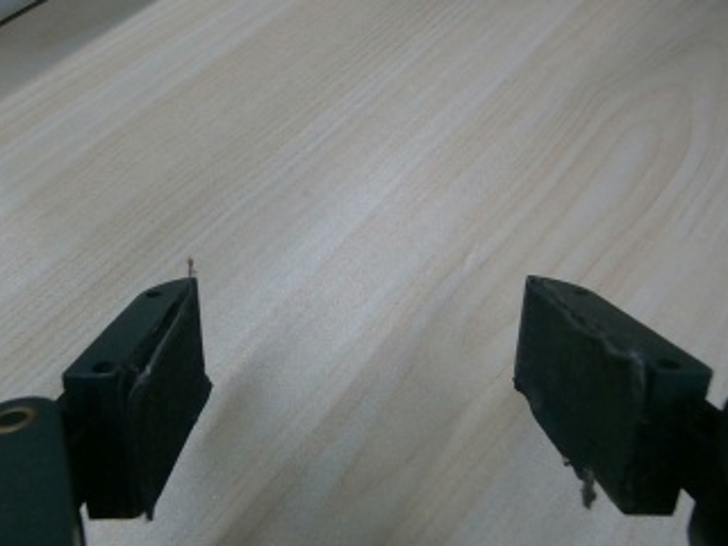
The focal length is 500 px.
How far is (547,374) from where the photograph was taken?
0.085 m

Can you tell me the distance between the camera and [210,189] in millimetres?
144

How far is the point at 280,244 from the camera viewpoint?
0.451 feet

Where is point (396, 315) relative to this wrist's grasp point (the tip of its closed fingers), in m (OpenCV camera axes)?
(0.008, 0.004, 0.017)

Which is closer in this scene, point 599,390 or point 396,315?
point 599,390

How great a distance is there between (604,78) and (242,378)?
0.157 m

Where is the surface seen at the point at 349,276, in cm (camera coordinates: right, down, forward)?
(-0.4, 0.1, 13.5)

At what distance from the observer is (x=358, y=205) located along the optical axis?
5.72 inches

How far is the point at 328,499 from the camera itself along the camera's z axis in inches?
4.33

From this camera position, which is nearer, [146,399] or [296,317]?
[146,399]

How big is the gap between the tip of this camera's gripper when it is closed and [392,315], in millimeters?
19

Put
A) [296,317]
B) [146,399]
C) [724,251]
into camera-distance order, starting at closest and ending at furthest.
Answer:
1. [146,399]
2. [296,317]
3. [724,251]

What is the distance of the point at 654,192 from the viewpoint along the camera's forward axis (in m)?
0.156

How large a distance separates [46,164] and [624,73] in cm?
19.4

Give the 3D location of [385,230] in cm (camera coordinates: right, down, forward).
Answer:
(0.6, -1.2, 14.2)

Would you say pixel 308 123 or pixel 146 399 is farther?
pixel 308 123

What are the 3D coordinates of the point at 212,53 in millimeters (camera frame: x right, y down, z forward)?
(-53, -77, 168)

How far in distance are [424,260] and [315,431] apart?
55 millimetres

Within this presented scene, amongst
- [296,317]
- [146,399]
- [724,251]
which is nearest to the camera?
[146,399]

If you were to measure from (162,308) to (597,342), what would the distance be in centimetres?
6.7

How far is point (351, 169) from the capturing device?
0.151 metres

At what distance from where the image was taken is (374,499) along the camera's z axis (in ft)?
0.364

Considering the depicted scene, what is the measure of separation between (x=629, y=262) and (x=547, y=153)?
4.1cm

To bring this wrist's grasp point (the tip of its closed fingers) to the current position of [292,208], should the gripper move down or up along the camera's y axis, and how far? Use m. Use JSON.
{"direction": "up", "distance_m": 0.026}

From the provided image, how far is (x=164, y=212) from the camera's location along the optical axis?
0.139 m

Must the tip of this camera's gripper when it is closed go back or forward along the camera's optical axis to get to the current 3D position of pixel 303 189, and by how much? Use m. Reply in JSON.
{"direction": "forward", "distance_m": 0.032}

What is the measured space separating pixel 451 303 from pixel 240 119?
0.290 feet
